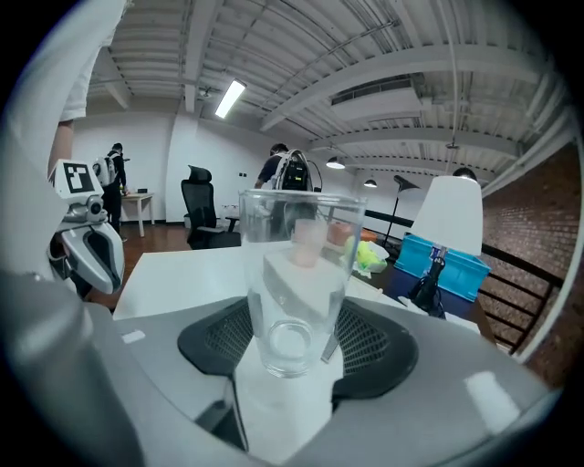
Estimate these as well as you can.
More than 10 feet between the camera and the surface at [172, 248]? (Y/N)

N

Camera distance of the surface at [335, 139]?

Around 12.1 feet

Of the two, the surface at [183, 295] and the surface at [238, 115], which one is farther back?

The surface at [238, 115]

Is the surface at [195, 281] in front of the surface at [320, 138], as seen from the camera? (Y/N)

Y

